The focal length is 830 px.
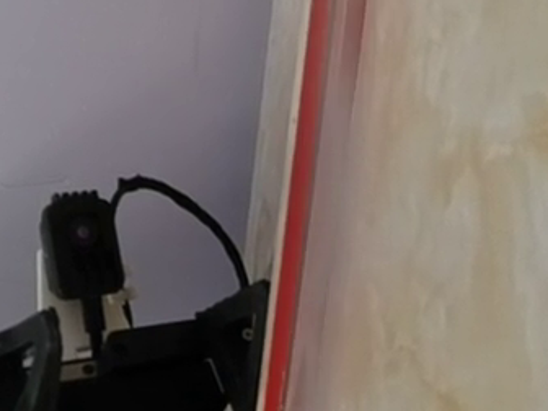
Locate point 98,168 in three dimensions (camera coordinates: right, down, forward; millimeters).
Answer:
(-134, -28, 629)

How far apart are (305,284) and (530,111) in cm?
17.9

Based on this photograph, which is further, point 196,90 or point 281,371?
point 196,90

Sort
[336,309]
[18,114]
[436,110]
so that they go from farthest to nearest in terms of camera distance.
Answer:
[18,114] > [336,309] > [436,110]

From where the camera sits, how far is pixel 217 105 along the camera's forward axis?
2.064 feet

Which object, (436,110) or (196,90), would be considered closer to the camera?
(436,110)

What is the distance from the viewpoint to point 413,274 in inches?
8.95

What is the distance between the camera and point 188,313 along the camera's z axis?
666 mm

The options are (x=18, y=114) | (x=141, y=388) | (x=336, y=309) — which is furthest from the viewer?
(x=18, y=114)

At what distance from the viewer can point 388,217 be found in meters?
0.26

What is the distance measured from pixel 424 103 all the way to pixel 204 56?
0.41 meters

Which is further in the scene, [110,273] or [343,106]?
[110,273]

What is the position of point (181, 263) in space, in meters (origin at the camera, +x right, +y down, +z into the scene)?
(-0.073, 0.046, 0.654)

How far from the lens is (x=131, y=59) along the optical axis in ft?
2.00

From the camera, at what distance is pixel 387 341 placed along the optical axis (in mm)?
246

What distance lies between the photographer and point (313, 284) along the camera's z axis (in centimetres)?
33.1

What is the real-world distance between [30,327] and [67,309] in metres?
0.07

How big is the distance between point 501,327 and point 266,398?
190mm

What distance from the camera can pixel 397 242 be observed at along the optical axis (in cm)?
24.5

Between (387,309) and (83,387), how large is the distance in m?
0.18

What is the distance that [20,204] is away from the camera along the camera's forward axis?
0.63 metres

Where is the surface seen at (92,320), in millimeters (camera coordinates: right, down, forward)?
(-86, 54, 383)

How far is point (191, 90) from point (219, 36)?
4.5 centimetres
